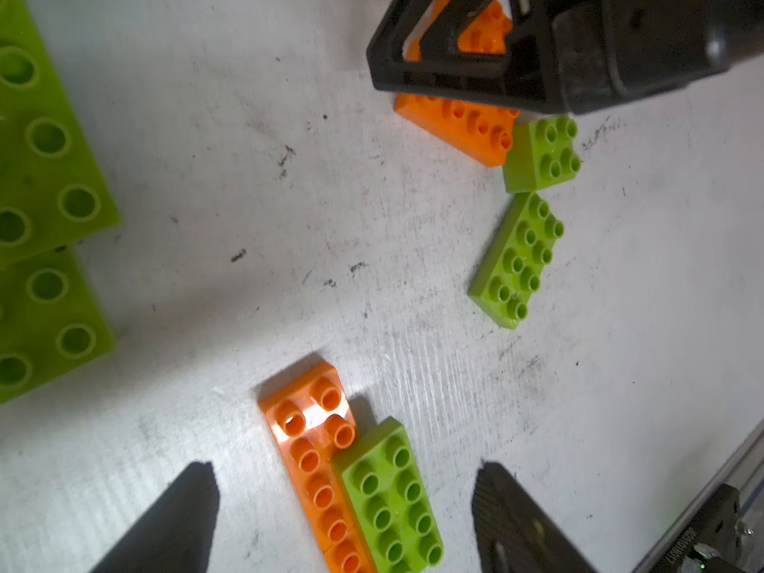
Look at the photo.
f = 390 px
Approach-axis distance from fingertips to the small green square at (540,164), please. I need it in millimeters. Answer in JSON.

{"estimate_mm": 129}

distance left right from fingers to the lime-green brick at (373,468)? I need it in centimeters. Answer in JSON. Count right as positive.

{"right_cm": 1.1}

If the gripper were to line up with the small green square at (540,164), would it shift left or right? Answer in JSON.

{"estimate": "right"}

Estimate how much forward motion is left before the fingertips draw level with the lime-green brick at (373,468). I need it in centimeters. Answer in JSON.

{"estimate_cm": 4.1}

